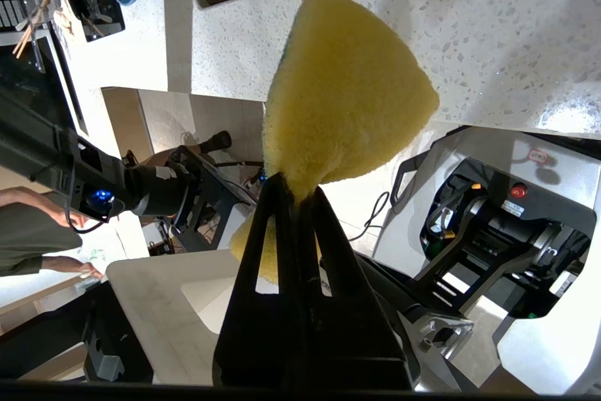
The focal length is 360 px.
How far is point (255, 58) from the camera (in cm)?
36.5
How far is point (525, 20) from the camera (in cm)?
17.1
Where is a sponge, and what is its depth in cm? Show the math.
Position in the image: (354, 102)
Edges: (265, 161), (395, 33)
Span in pixels = √((395 - 265)² + (161 - 33)²) = 182 px
Physical span ≈ 6.0 cm
Distance from the camera = focal length · physical span / span in pixels = 360 · 6.0 / 182 = 11.9 cm
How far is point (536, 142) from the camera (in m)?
0.686
